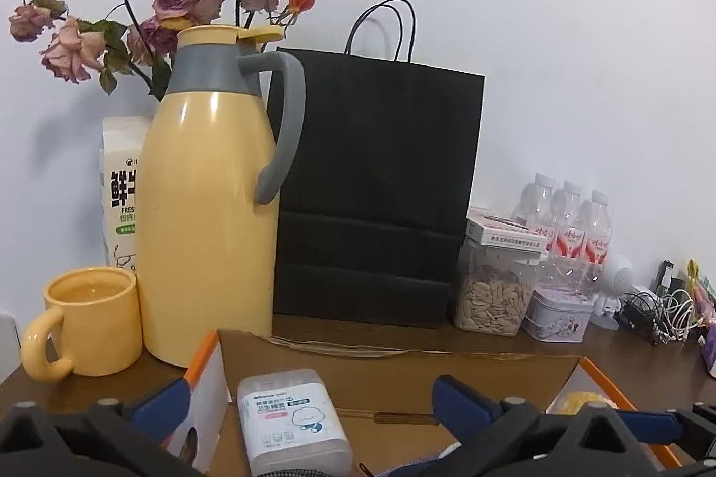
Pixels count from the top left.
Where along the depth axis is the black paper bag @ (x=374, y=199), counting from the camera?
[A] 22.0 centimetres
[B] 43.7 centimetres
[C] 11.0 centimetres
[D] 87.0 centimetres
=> [B]
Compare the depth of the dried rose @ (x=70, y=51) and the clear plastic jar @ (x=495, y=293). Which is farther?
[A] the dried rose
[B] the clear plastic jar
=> [B]
